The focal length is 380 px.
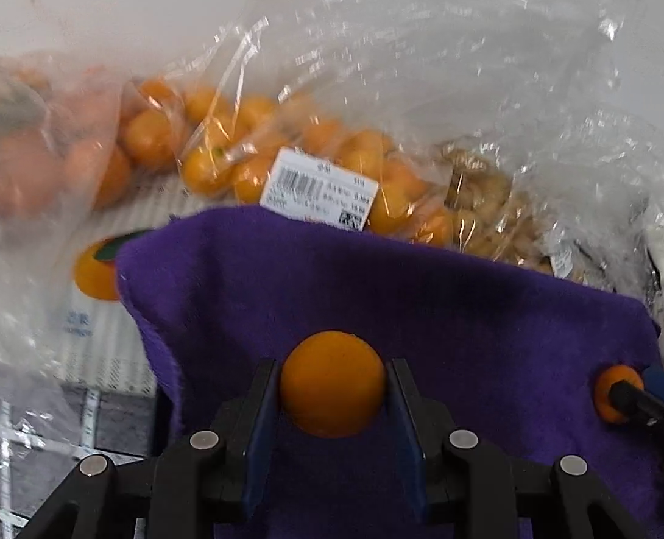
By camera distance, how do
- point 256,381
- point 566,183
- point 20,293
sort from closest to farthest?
point 256,381 → point 20,293 → point 566,183

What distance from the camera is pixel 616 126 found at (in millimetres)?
224

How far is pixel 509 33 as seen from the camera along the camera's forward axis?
7.73 inches

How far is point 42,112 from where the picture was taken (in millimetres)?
136

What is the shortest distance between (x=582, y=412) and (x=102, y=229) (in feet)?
1.01

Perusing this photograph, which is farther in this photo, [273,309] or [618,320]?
[618,320]

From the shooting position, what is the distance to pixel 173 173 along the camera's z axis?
0.688 ft

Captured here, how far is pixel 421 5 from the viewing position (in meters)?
0.17

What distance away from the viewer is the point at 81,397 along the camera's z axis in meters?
0.12

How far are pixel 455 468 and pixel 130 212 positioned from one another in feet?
0.65

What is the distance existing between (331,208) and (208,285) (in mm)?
83

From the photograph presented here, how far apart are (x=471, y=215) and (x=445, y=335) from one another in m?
0.09

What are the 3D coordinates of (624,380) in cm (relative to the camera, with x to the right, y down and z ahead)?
(17.7, 6.6, 16.8)

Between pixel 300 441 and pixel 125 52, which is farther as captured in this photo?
pixel 125 52

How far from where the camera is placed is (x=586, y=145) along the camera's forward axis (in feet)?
0.77

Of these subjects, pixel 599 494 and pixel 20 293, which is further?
pixel 20 293

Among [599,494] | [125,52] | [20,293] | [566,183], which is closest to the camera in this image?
[599,494]

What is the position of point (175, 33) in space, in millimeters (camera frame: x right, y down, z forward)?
(-106, -159, 200)

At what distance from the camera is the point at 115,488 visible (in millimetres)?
60

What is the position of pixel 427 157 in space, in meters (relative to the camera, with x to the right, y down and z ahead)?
(0.063, -0.073, 0.232)

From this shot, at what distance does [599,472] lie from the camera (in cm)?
16.8

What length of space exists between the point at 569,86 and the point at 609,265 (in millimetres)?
146

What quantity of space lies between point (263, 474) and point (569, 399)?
0.21 meters
